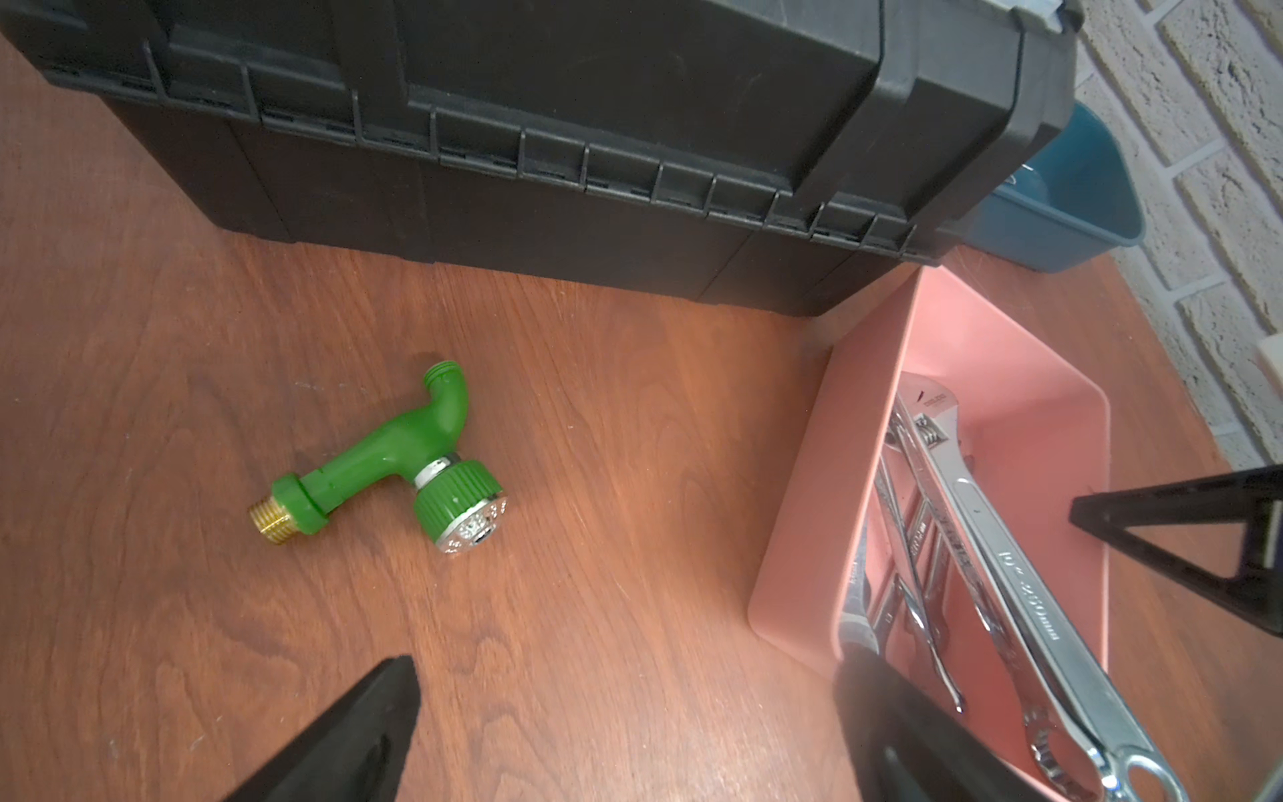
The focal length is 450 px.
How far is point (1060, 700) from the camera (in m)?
0.21
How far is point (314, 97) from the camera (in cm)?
16.1
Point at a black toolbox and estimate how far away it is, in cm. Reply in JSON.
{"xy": [728, 152], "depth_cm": 19.9}
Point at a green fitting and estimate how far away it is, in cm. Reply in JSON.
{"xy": [461, 502], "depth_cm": 20.1}
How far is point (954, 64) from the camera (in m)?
0.18
